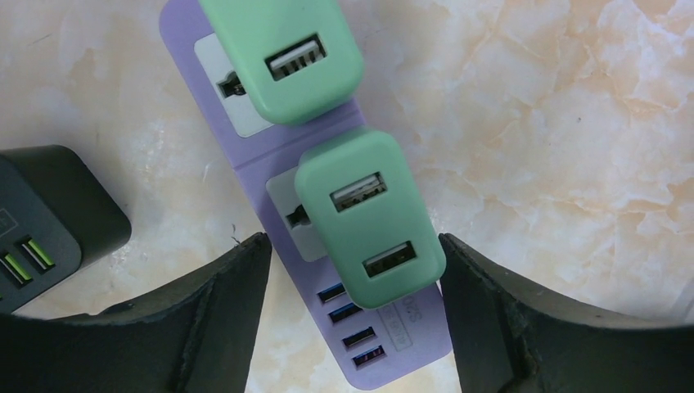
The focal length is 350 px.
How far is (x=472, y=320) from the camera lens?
0.343ft

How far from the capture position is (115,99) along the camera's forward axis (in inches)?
5.58

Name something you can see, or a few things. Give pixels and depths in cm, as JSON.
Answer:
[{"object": "black charger", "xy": [49, 213], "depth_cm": 11.8}, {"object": "purple strip", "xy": [260, 168], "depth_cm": 12.1}, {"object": "counter", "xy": [573, 123], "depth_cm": 15.9}]

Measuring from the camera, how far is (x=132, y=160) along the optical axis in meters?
0.147

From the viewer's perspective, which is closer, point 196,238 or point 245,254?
point 245,254

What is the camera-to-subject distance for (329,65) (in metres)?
0.074

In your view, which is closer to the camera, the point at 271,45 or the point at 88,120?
the point at 271,45

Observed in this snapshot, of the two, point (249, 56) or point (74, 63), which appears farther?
point (74, 63)

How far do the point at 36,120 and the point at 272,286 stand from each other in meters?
0.117

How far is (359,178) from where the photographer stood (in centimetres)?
7.8

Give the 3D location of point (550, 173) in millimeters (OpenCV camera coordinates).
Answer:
(92, -10, 163)

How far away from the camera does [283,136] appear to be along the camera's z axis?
0.388 ft

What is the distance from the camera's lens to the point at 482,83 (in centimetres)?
15.3

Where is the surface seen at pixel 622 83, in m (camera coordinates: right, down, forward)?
(0.122, -0.051, 0.158)

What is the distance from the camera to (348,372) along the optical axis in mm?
139

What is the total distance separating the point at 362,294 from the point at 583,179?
0.137 meters

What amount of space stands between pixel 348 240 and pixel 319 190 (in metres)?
0.013

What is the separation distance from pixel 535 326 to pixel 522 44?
128 millimetres
